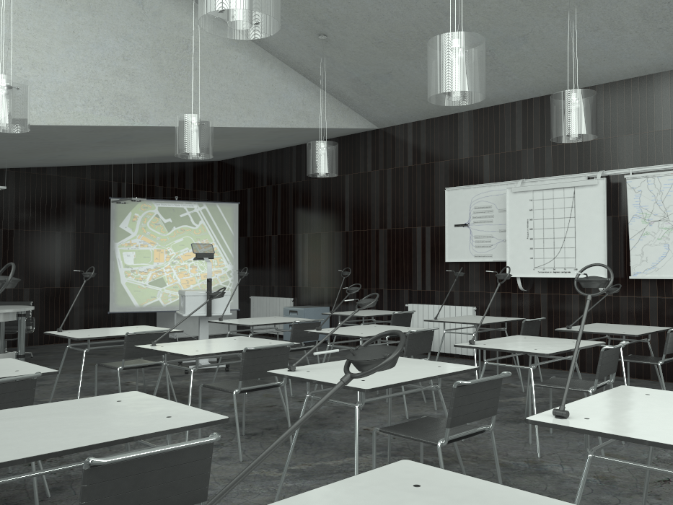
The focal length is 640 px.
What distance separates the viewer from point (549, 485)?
137 inches

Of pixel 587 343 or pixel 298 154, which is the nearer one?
pixel 587 343

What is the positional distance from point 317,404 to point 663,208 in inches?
247

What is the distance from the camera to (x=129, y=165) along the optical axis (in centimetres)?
1095

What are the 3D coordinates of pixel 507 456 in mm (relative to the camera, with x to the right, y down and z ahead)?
(1078, 1285, 4019)

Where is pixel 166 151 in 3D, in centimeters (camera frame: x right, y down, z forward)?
(-251, -150, 951)

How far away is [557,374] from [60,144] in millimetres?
6291

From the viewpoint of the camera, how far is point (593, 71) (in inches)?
274

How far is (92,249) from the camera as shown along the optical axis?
34.3 ft

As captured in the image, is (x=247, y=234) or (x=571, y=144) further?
(x=247, y=234)

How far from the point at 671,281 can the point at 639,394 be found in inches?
177

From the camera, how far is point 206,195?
12.0 meters

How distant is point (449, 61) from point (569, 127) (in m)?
1.68

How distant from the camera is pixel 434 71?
13.0 feet

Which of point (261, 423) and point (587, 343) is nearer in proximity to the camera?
point (587, 343)

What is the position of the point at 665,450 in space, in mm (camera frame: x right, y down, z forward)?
(2138, 1287, 4128)

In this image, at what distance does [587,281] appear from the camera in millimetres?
2352

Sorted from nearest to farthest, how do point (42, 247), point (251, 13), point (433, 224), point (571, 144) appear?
point (251, 13) → point (571, 144) → point (433, 224) → point (42, 247)

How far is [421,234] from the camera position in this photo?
29.0 feet

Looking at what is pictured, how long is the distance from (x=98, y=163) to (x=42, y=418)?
876 cm

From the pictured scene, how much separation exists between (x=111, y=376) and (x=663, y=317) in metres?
5.91

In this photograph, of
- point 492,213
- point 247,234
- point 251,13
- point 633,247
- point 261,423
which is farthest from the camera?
point 247,234

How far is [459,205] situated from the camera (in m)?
8.35
